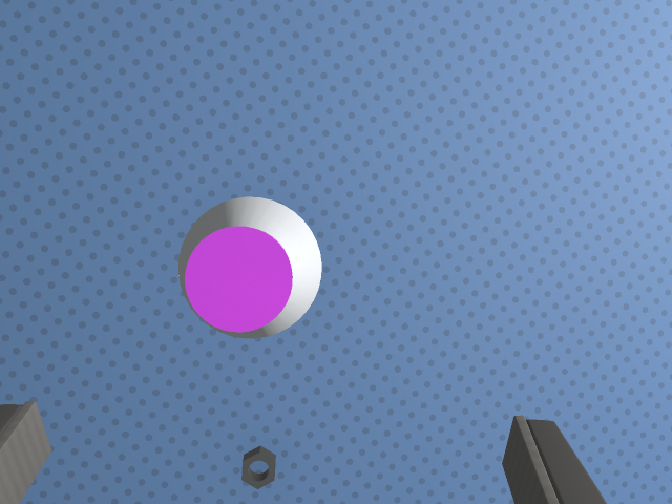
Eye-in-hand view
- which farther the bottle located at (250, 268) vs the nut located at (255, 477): nut
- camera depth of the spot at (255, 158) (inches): 12.3
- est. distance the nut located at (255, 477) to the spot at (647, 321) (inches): 10.5
